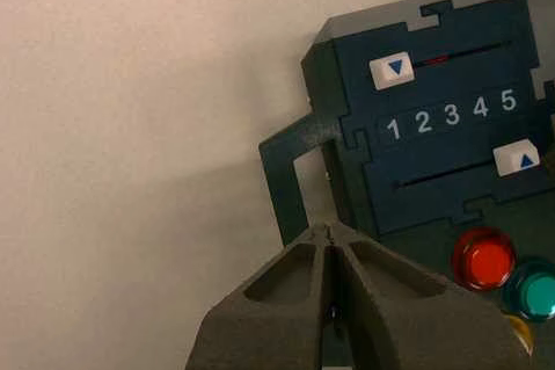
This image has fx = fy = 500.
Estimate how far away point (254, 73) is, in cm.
33.1
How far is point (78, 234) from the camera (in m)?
0.331
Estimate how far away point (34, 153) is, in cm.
32.6
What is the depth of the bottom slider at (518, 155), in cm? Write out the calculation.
True span ≈ 2.0 cm
Endpoints: (496, 163), (536, 150)
Span in the image = √((536 − 496)² + (163 − 150)²) = 42 px
Distance = focal length × true span / span in the image = 500 × 2.0 / 42 = 23.8 cm
